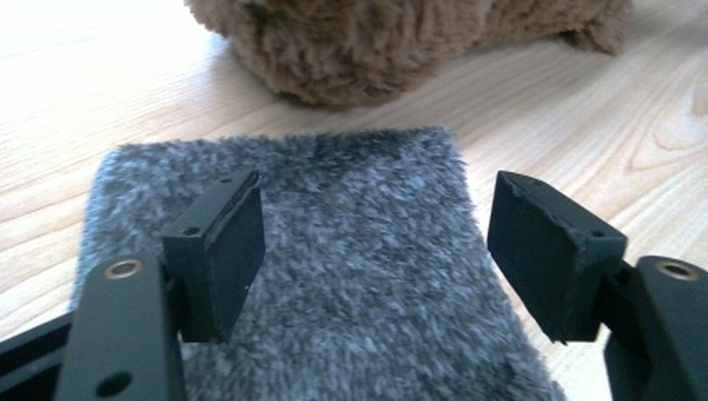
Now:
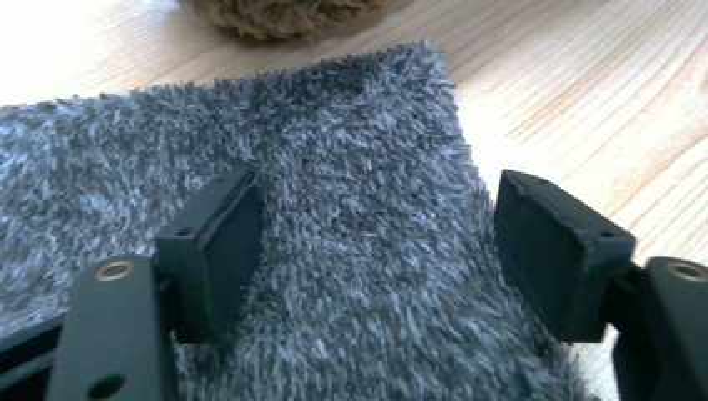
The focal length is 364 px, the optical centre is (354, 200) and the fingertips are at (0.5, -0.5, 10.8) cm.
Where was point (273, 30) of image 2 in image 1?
[327, 101]
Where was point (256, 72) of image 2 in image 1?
[313, 132]
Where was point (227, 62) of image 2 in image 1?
[280, 118]
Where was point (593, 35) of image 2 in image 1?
[554, 125]
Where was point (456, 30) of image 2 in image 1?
[456, 110]
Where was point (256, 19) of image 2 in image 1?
[320, 93]
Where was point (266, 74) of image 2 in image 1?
[324, 135]
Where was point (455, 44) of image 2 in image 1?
[455, 121]
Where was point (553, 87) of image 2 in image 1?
[525, 161]
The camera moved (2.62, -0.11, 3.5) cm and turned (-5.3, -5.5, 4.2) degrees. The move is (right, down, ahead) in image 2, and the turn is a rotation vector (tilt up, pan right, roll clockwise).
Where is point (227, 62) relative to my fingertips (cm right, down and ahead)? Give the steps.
Match in image 1: (280, 118)
Lens distortion: small
Corrected for the turn = (280, 118) rotated by (5.3, 5.5, -4.2) degrees = (307, 88)
Disparity in x = 307 - 227 = 80 px
Pixels from centre = 307 - 354 = -47 px
Depth = (focal length * move right - pixels from centre * move ahead) / disparity = (364 * 2.62 - (-47) * 3.5) / 80 = (953.68 - (-164.5)) / 80 = 1118.18 / 80 = 14.0 cm
Right of the camera = (x - centre x) * depth / focal length = (227 - 354) * 14.0 / 364 = -4.9 cm
Down from the camera = (y - centre y) * depth / focal length = (62 - 200) * 14.0 / 364 = -5.3 cm
From the fingertips = (right, down, depth) - fingertips = (-4.9, -5.3, 14.0) - (0.5, -0.5, 10.8) = (-5.4, -4.8, 3.2) cm
Is that point where the fingertips would close? no
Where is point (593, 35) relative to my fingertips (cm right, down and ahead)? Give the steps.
Match in image 1: (554, 125)
Lens distortion: small
Corrected for the turn = (554, 125) rotated by (5.3, 5.5, -4.2) degrees = (600, 66)
Disparity in y = 66 - 35 = 31 px
Pixels from centre = 66 - 200 = -134 px
Depth = (focal length * move down - pixels from centre * move ahead) / disparity = (364 * (-0.11) - (-134) * 3.5) / 31 = (-40.04 - (-469)) / 31 = 428.96 / 31 = 13.8 cm
Right of the camera = (x - centre x) * depth / focal length = (593 - 354) * 13.8 / 364 = 9.1 cm
Down from the camera = (y - centre y) * depth / focal length = (35 - 200) * 13.8 / 364 = -6.3 cm
From the fingertips = (right, down, depth) - fingertips = (9.1, -6.3, 13.8) - (0.5, -0.5, 10.8) = (8.6, -5.8, 3.0) cm
Is that point where the fingertips would close? no
